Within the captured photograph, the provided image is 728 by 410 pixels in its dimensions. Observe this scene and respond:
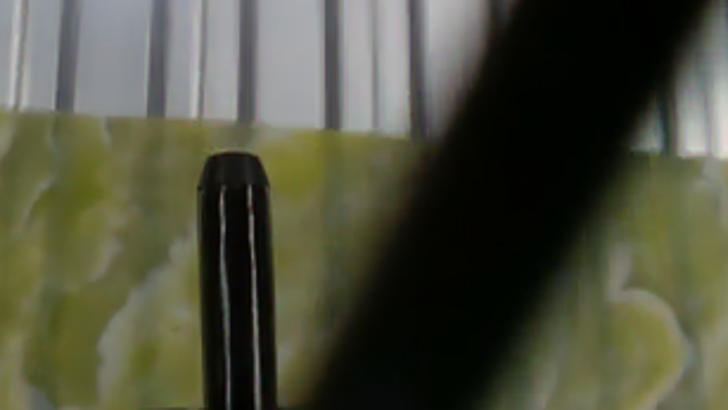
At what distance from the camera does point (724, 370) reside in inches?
19.63

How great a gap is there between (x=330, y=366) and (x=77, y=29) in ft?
0.61

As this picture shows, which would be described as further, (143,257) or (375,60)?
(375,60)

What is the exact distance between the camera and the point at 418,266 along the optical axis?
472 mm

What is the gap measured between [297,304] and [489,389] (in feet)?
0.30

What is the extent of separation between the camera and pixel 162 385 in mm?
439

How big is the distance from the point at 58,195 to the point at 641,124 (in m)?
0.27

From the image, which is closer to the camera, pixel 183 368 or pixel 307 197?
pixel 183 368

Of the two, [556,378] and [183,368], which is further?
[556,378]

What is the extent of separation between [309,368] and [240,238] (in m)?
0.28

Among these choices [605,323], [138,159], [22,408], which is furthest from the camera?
[605,323]

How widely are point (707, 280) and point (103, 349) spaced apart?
27.2 cm

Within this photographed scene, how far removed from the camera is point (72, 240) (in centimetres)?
44.3

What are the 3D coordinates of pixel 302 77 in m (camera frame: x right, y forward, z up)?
(-0.028, 0.486, 0.058)

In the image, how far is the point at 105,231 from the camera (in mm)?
447

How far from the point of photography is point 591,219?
502 millimetres

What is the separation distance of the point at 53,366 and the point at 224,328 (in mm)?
289

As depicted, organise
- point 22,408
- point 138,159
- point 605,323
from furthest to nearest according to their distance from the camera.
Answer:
point 605,323, point 138,159, point 22,408

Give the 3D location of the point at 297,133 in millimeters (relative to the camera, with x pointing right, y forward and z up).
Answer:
(-30, 478, 32)

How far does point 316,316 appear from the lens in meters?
0.45

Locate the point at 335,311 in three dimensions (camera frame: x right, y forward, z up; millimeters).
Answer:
(-12, 457, -45)

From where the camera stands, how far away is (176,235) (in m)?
0.45

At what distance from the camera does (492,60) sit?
0.51 meters
